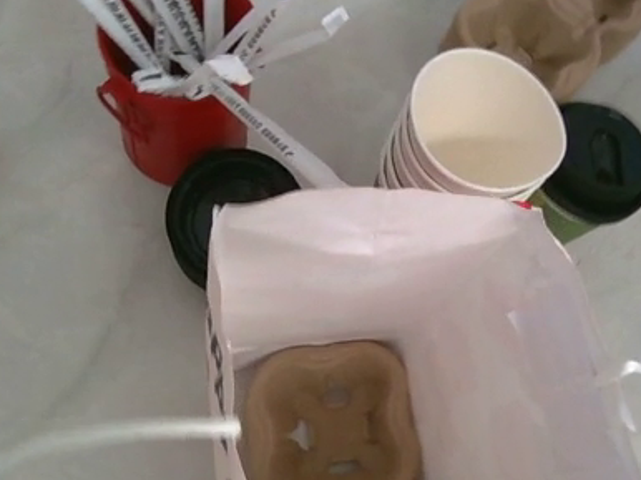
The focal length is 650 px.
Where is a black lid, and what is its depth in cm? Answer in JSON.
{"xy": [228, 175], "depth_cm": 43.1}
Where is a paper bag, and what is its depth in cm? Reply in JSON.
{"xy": [460, 283], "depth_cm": 30.0}
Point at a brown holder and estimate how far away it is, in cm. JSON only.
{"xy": [563, 17], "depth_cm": 50.2}
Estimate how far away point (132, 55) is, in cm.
38.9
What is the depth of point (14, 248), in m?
0.437
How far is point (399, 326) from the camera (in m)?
0.383
